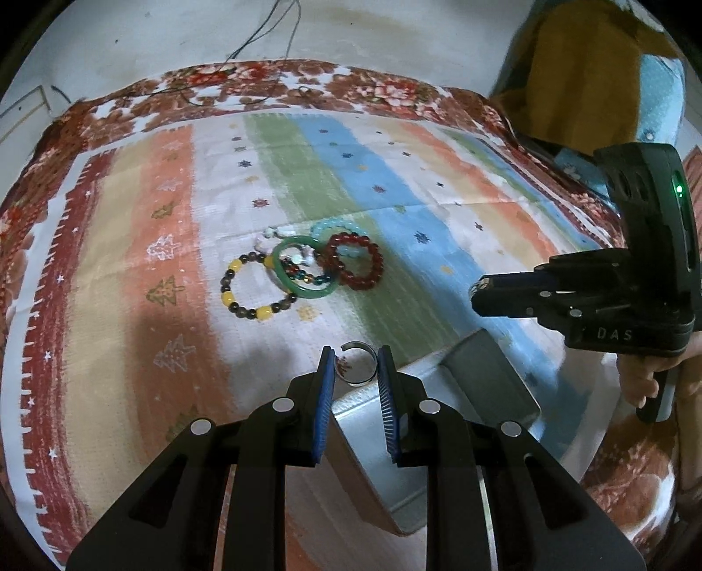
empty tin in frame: yes
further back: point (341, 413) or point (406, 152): point (406, 152)
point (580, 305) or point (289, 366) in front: point (580, 305)
